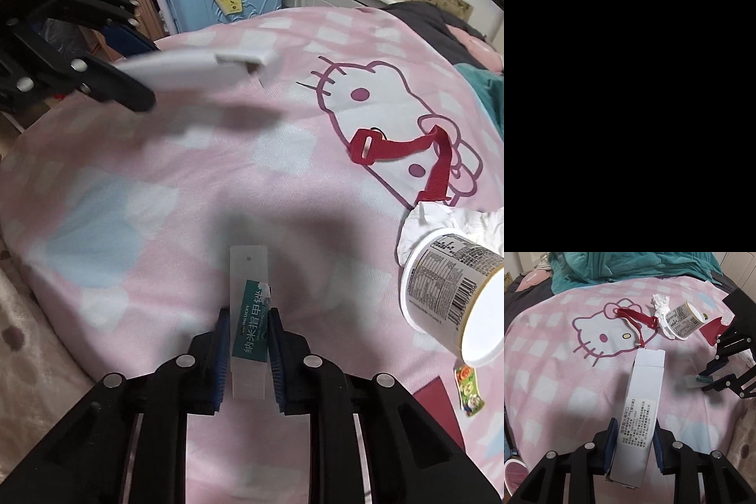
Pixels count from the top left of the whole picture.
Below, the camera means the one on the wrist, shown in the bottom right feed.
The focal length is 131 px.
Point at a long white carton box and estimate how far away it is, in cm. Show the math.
Pixel: (643, 408)
Edge pixels: (622, 414), (656, 420)
Apparent size = √((656 - 622)² + (420 - 414)²) = 35 px
True size ≈ 2.8 cm
Distance = focal length × true size / apparent size = 131 × 2.8 / 35 = 10.5 cm
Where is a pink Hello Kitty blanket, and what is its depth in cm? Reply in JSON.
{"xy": [551, 379], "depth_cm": 17.2}
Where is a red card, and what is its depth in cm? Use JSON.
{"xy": [711, 329], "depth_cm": 25.4}
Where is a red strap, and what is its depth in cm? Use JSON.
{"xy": [640, 317], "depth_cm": 22.3}
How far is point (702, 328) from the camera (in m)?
0.252
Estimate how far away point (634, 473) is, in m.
0.087
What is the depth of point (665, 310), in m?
0.227
